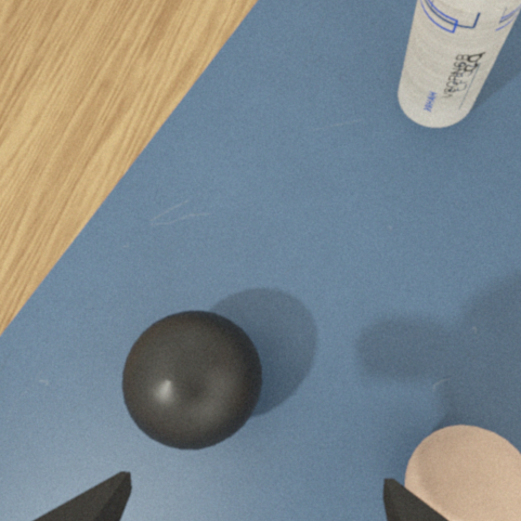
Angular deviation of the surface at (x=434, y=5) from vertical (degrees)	0
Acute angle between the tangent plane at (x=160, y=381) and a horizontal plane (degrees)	9
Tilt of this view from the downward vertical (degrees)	18
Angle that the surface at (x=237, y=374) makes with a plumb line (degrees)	39
